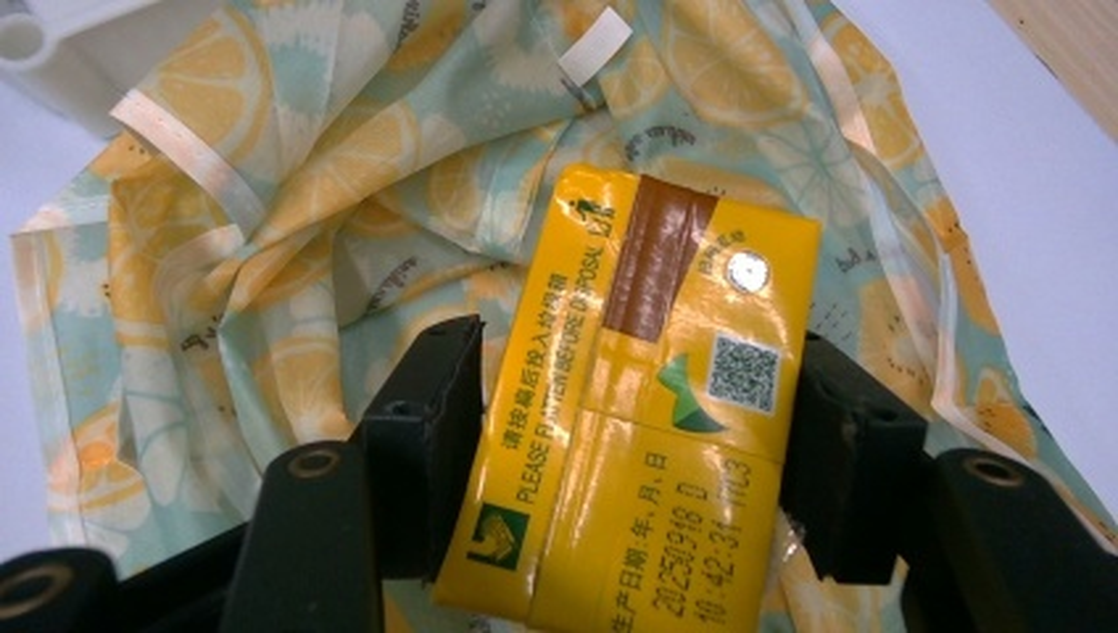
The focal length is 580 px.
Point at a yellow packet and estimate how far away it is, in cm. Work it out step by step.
Position in the image: (615, 531)
Opposite edges: (499, 378), (785, 451)
Size in pixels = √((785 − 499)² + (451 − 378)²) = 295 px
Physical size ≈ 3.3 cm
Distance = focal length × physical size / size in pixels = 580 × 3.3 / 295 = 6.5 cm
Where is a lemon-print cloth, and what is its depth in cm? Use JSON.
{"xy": [304, 212], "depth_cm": 13.9}
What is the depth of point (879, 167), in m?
0.178
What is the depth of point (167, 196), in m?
0.133
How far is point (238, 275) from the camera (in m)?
0.138
